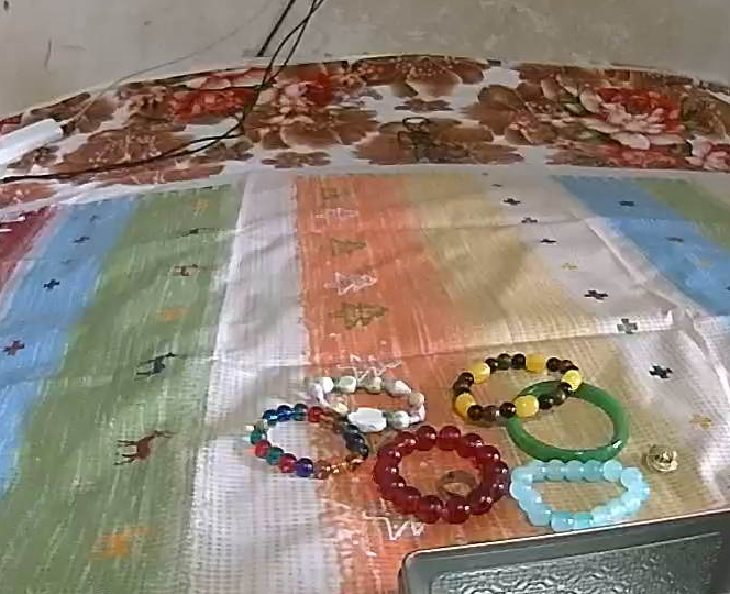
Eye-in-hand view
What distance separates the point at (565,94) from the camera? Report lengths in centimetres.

106.7 cm

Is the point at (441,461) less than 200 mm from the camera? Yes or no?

no

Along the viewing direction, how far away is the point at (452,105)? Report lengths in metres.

1.053 m

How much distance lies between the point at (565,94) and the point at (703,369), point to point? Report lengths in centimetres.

75.4 cm

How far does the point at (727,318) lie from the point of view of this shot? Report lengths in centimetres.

47.6 cm

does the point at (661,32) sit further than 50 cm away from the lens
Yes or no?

yes

